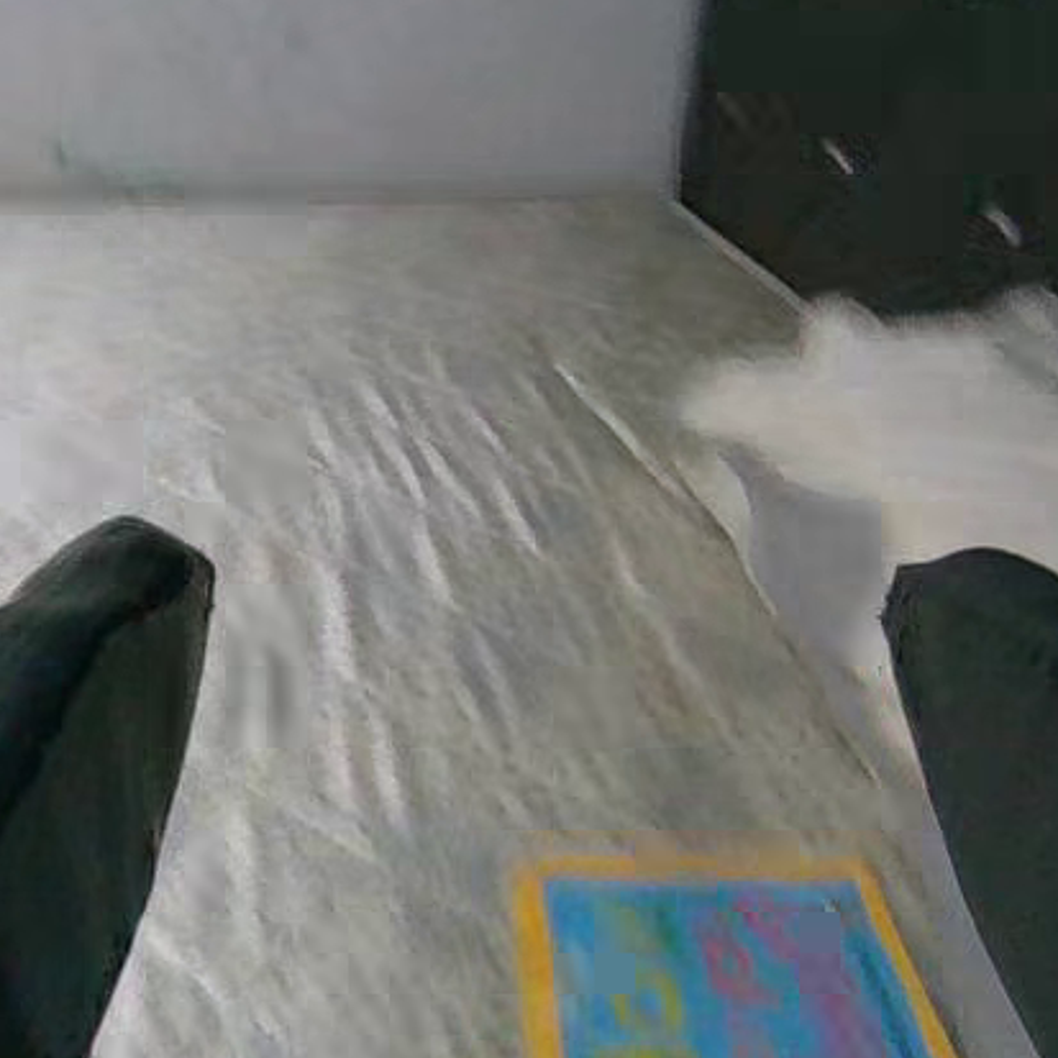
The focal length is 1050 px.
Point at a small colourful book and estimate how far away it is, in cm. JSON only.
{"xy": [741, 1008], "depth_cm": 46.1}
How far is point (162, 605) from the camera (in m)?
0.086
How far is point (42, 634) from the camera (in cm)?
7.4
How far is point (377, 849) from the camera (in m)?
0.524
